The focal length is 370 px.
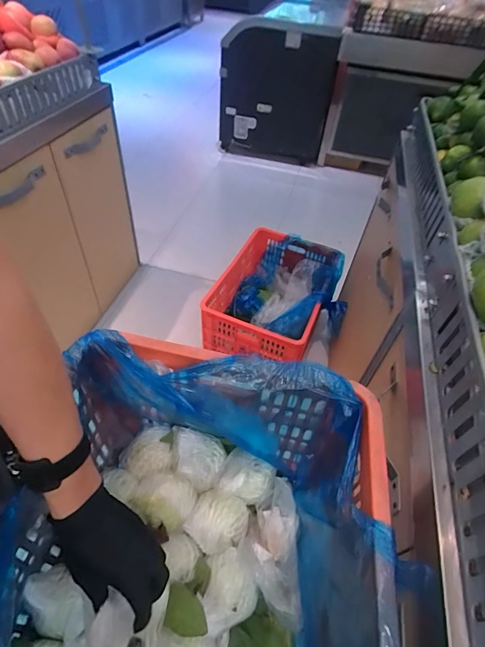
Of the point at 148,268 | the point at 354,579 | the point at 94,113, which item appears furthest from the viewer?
the point at 148,268

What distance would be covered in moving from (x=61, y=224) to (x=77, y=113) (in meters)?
0.363

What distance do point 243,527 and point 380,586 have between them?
0.273m

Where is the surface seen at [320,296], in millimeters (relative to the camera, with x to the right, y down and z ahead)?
(294, -103, 1379)

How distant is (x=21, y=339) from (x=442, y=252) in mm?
631

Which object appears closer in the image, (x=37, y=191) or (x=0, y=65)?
(x=0, y=65)

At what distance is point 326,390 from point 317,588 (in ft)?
0.793

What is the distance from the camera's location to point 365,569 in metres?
0.360

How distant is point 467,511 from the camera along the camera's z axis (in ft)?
1.248

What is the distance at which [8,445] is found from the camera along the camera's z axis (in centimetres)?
35.6

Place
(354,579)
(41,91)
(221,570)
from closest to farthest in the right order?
(354,579) → (221,570) → (41,91)

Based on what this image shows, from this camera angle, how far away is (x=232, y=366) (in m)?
0.491

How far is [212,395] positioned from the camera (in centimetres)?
53.8

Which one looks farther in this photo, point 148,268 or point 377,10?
point 148,268

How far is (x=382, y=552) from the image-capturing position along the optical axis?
35.4 centimetres

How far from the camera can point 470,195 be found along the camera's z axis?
0.563m

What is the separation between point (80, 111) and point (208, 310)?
774 millimetres

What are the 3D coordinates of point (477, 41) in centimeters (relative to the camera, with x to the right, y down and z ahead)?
(88.4, -105.8, 137.3)

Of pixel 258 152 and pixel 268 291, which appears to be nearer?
pixel 268 291

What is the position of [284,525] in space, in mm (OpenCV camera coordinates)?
(60, 294, 531)

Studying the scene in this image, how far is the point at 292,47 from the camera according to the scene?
188.6cm

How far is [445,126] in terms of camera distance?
74.5 centimetres

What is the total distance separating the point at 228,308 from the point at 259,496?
1078 millimetres
